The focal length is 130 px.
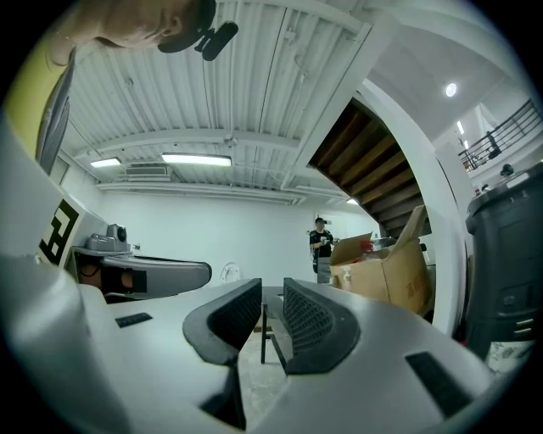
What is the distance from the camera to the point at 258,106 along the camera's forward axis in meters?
1.343

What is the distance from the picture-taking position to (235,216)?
2.916m

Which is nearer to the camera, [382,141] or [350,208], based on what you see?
[382,141]

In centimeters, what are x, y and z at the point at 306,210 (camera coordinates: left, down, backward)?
(-93.4, -17.0, -336.2)

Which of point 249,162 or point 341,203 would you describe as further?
point 341,203

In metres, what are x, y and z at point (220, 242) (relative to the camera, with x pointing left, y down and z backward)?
(1.124, 0.547, -2.665)

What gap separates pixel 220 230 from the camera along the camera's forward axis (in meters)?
2.745

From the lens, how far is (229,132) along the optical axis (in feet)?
5.325

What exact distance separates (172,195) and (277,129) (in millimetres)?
2825

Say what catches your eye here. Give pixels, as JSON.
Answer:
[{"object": "table leg", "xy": [264, 335]}]

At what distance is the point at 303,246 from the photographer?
9.957ft

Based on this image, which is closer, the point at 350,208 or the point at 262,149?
the point at 262,149

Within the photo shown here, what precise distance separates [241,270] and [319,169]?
8.224 feet

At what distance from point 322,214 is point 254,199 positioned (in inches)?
74.64

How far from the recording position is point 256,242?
284.2 cm

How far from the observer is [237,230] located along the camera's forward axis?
2.834 meters

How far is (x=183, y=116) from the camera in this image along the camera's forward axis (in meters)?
1.355

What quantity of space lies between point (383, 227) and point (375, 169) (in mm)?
1294
